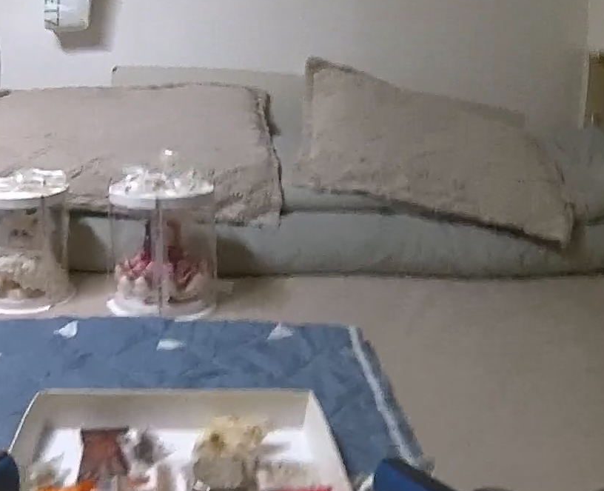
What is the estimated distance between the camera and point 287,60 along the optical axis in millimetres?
1501

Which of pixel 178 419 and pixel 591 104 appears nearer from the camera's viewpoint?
pixel 178 419

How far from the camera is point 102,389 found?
0.671 meters

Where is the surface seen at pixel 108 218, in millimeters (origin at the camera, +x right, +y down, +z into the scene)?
(-417, -67, 1142)

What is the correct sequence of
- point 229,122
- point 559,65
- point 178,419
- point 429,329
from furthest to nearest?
point 559,65, point 229,122, point 429,329, point 178,419

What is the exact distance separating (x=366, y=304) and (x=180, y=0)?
0.952 metres

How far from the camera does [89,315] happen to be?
94.0 cm

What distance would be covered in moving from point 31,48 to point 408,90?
42.53 inches

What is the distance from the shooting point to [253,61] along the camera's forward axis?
147.8 cm

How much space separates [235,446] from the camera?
1.788 feet

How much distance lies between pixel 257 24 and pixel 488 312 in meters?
0.963

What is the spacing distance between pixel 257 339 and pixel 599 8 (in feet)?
5.186

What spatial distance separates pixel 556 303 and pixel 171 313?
0.925m

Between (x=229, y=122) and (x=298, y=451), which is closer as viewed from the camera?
(x=298, y=451)

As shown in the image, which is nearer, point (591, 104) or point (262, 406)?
point (262, 406)

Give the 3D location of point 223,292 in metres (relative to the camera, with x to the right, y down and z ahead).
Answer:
(-0.159, 0.095, 1.111)

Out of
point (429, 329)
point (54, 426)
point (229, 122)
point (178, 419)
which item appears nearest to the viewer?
point (54, 426)

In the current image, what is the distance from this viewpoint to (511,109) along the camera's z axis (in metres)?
1.683

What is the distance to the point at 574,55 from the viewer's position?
5.519 feet

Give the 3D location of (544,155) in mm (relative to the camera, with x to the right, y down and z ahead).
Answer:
(748, -295, 1560)

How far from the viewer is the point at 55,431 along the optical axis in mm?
562

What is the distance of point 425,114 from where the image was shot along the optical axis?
59.11 inches

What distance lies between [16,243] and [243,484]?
69.2cm
